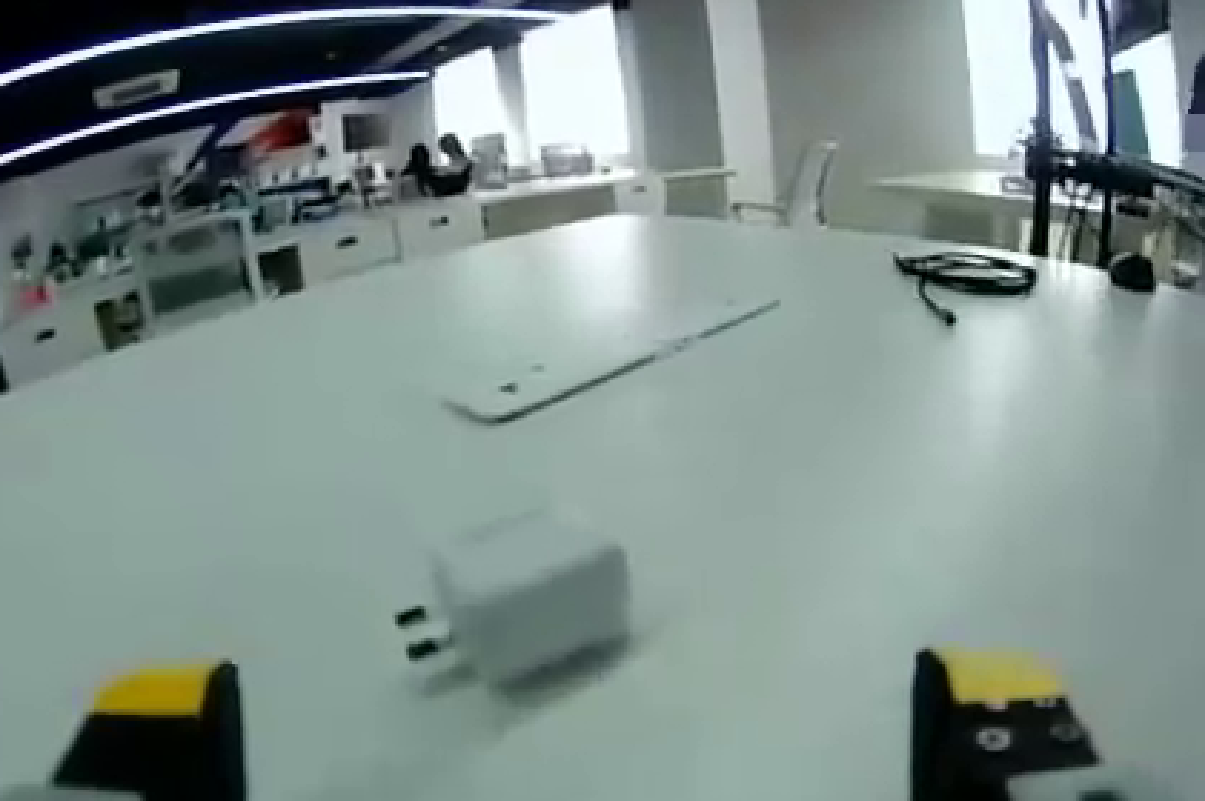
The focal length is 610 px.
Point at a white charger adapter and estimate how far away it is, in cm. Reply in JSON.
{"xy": [530, 593], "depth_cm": 14.9}
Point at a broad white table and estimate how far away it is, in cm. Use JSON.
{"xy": [782, 530], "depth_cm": 21.0}
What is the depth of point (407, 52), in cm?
609.8
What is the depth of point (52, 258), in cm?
447.8
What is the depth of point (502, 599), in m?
0.146
